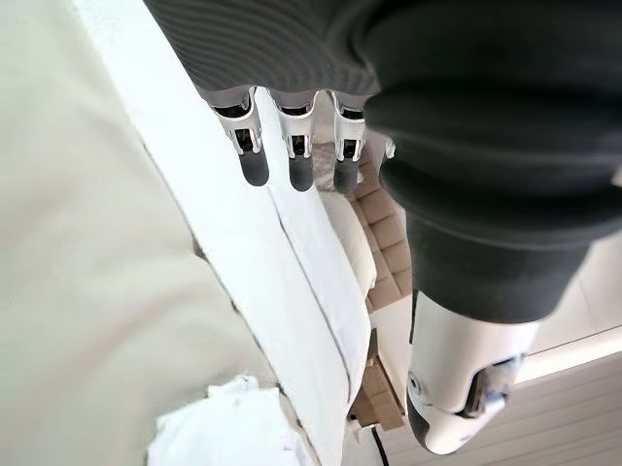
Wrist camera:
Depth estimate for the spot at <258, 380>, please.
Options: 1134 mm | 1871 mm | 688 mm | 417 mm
417 mm
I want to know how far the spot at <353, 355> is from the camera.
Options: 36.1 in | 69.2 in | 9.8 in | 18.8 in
36.1 in
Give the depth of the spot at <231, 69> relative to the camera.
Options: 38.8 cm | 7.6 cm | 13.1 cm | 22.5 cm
7.6 cm
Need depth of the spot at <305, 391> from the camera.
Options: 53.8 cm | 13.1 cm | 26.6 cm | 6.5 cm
53.8 cm
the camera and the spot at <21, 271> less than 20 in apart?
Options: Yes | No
Yes
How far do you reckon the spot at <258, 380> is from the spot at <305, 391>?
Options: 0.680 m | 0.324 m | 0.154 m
0.154 m
